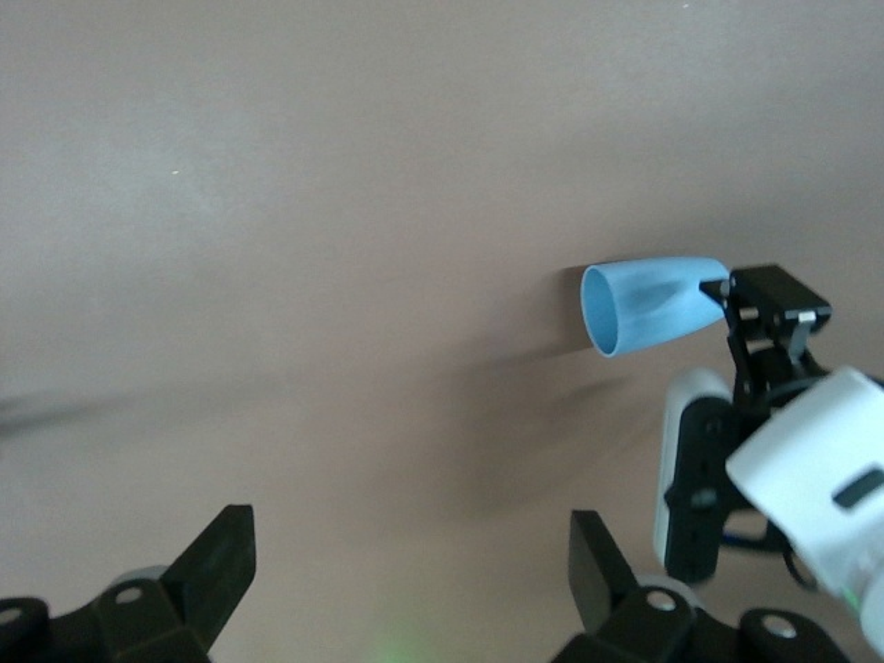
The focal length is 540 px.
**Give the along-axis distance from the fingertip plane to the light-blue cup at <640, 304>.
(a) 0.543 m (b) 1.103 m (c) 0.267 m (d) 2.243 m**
(c)

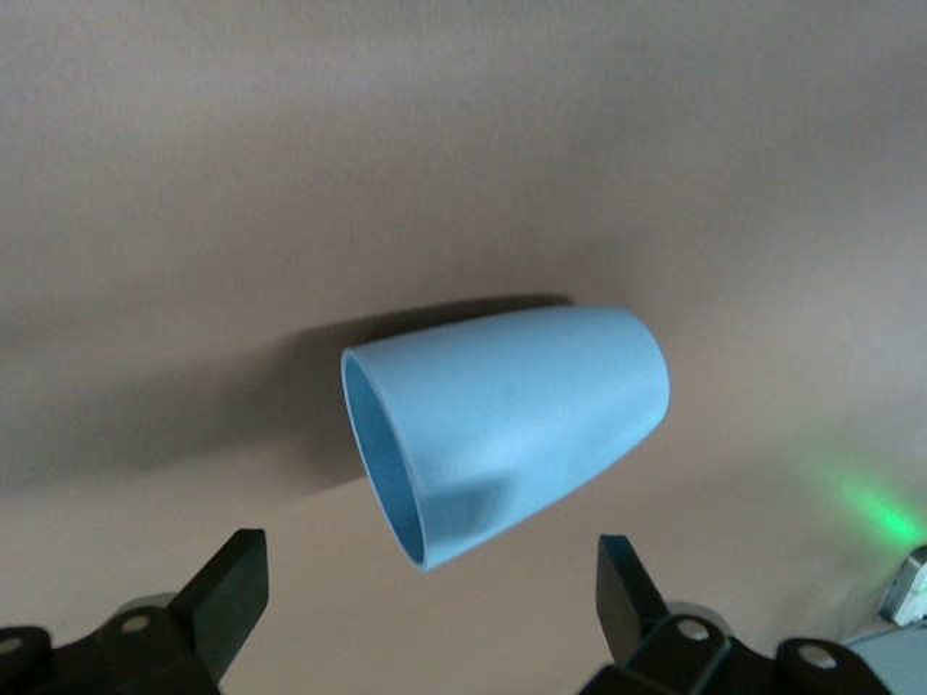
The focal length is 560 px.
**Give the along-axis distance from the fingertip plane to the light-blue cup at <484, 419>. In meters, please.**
0.009 m

